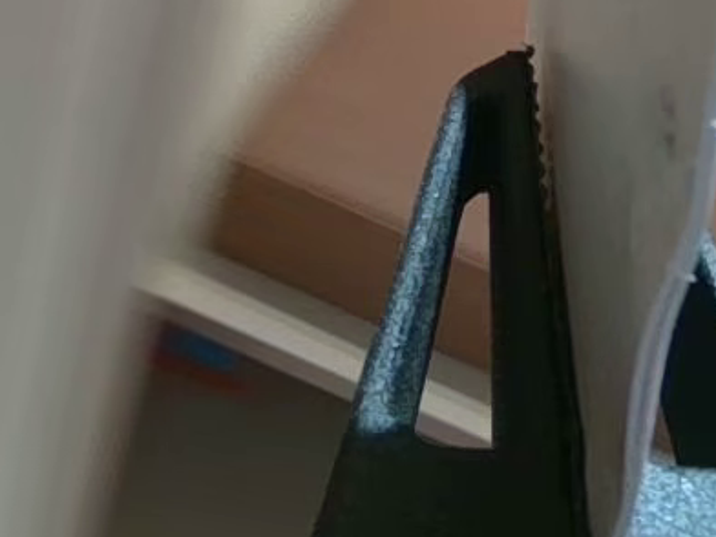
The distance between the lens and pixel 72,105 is 16.1 in.
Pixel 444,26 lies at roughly 38.6 in from the camera.
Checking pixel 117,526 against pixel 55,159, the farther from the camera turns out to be pixel 117,526.
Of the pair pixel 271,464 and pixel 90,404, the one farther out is pixel 271,464.
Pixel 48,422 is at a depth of 20.1 in.
